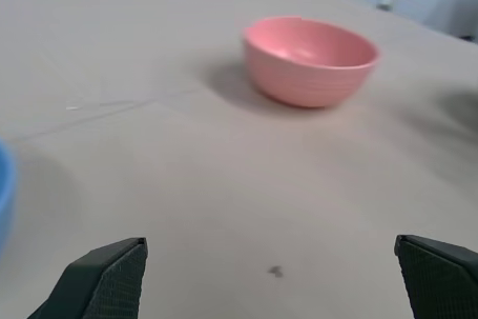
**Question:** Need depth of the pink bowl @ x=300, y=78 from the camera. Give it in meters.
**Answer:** About 0.367 meters.

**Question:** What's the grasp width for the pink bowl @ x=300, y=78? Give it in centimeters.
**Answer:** About 11.4 centimeters.

